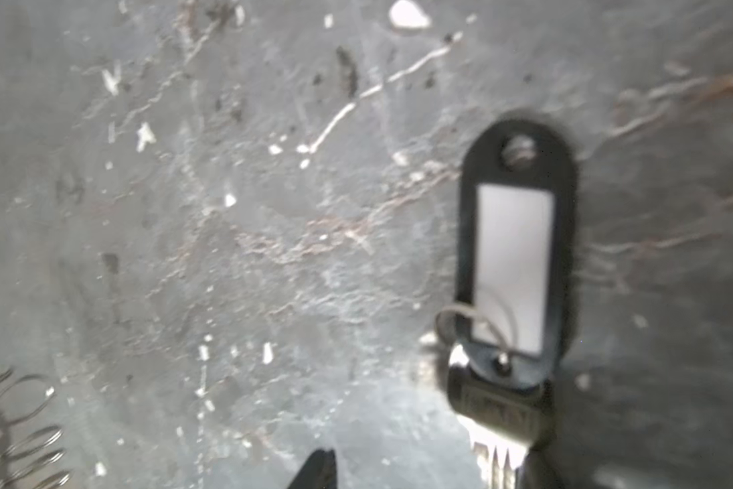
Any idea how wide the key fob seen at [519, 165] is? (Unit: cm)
around 2.3 cm
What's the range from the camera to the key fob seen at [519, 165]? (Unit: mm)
around 83 mm
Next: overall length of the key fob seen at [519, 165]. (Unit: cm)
around 5.0 cm
